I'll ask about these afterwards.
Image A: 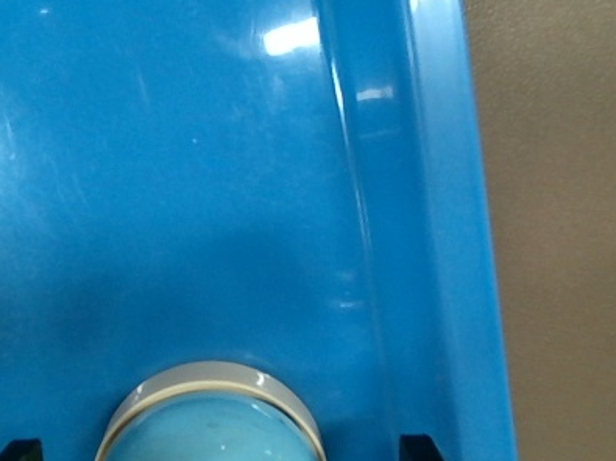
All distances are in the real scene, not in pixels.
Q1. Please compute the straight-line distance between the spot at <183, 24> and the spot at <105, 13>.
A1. 20mm

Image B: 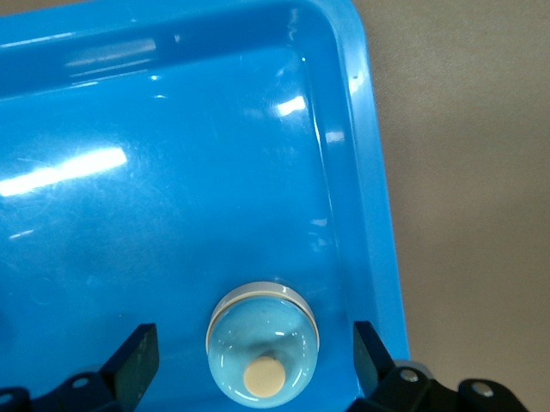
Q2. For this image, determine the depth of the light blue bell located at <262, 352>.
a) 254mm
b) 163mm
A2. b

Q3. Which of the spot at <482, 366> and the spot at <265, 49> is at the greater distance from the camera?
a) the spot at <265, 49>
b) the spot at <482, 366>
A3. b

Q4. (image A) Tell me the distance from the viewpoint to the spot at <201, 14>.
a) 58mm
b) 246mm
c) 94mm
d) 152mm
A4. d

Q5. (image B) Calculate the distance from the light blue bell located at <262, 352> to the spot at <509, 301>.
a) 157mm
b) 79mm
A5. a

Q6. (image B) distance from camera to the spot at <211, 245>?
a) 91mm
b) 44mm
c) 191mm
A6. c

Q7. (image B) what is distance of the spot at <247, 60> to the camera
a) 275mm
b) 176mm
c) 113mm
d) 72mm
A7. b

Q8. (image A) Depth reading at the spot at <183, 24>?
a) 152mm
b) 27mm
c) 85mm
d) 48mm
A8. a

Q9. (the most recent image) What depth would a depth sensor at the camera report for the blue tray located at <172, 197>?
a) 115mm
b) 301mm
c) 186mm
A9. c

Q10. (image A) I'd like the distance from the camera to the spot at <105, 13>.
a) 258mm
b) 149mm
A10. b

